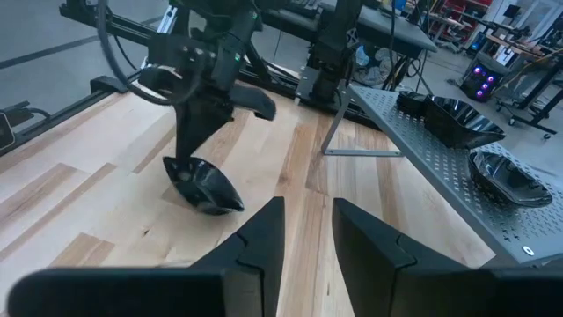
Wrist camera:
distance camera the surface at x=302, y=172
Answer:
I'd say 47.9 cm.
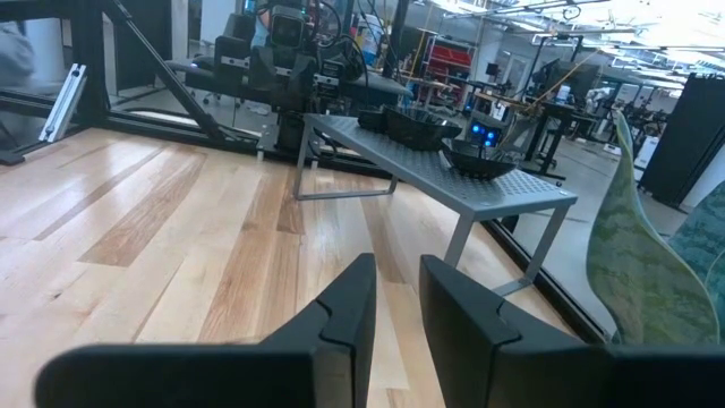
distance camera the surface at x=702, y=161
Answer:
I'd say 459.8 cm.
